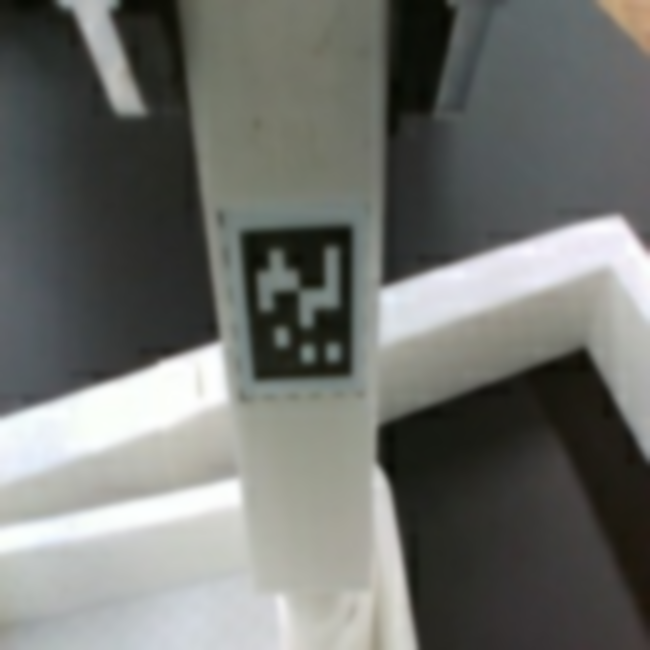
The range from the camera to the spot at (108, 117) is 0.333 m.
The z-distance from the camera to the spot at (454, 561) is 0.185 m.
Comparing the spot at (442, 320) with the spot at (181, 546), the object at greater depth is the spot at (442, 320).
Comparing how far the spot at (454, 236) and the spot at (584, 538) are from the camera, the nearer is the spot at (584, 538).
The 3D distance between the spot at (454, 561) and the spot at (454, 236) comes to 0.123 m.
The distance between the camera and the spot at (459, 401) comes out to 0.219 m.
